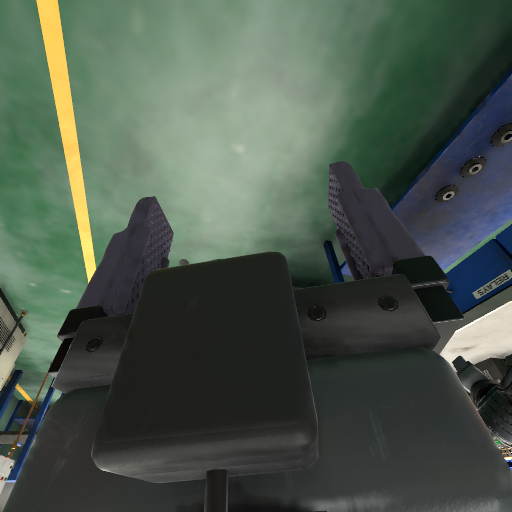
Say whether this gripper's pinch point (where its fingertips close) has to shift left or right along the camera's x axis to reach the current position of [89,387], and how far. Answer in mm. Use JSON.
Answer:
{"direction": "left", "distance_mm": 35}

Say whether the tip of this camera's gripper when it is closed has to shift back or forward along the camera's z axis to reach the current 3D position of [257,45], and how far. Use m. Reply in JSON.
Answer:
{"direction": "forward", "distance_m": 0.773}

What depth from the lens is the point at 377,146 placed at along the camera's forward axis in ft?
3.991

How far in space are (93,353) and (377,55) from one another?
1256 mm

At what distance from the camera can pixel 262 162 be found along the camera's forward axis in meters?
1.249

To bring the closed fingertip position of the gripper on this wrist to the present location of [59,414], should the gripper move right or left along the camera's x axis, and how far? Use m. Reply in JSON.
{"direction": "left", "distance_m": 0.038}

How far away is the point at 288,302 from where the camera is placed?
0.048m

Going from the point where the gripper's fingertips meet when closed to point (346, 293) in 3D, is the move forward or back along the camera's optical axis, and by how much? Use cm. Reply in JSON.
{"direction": "back", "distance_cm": 8.3}

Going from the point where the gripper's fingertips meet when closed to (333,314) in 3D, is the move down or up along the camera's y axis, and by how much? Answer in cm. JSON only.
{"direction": "down", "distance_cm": 4.6}

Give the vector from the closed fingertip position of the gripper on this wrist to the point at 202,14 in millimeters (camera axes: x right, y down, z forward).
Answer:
(-165, -741, 708)

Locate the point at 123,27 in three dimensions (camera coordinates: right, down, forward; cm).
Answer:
(-43.1, -74.3, 87.8)

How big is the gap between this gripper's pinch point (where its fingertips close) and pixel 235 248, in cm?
151.3

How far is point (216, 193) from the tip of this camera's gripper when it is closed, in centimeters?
125.5

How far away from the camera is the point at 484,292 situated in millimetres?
744

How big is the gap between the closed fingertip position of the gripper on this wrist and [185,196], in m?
1.291

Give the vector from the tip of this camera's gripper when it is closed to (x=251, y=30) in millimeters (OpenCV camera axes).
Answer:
(-9, -719, 743)

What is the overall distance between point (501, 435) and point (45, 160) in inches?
67.16

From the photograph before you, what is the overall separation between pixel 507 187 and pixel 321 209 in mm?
780

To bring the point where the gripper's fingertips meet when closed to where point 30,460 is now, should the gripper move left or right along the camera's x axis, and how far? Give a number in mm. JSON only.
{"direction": "left", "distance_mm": 40}

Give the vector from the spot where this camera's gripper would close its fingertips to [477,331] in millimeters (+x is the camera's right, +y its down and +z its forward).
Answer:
(654, 252, 634)
